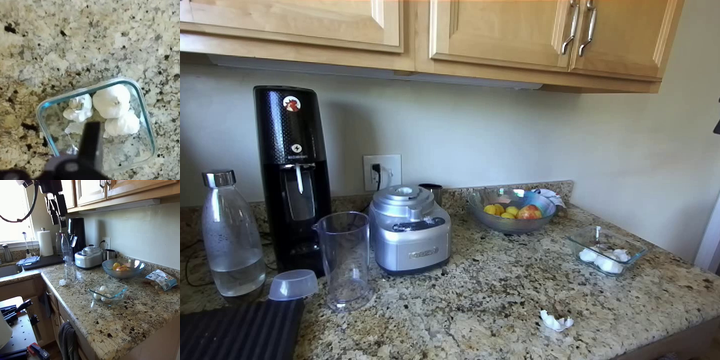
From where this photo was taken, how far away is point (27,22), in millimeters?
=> roughly 525 mm
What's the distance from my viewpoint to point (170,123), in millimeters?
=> roughly 601 mm
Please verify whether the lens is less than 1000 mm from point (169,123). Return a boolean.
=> true
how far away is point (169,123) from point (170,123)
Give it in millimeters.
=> roughly 4 mm
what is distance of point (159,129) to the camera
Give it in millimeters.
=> roughly 607 mm
